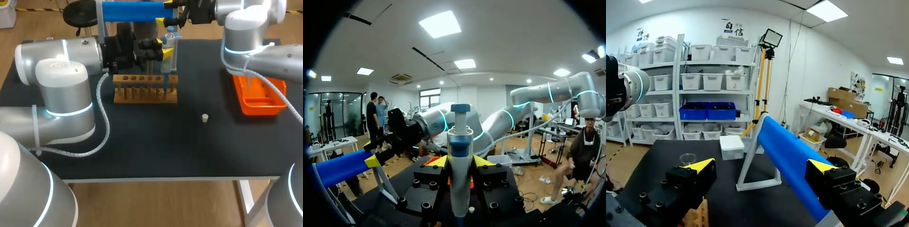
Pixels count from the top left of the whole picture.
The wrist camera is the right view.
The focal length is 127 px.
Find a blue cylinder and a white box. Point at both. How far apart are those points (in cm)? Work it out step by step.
Blue cylinder: at (786, 162), depth: about 20.0 cm
White box: at (730, 147), depth: about 54.1 cm
Gap in the image plane: about 19.0 cm
Depth gap = 54.1 - 20.0 = 34.1 cm
Distance = sqrt(gap in the image plane^2 + depth gap^2) = sqrt(19.0^2 + 34.1^2) = 39.0 cm
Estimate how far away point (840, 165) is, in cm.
112.0
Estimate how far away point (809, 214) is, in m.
0.281
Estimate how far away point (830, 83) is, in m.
2.996
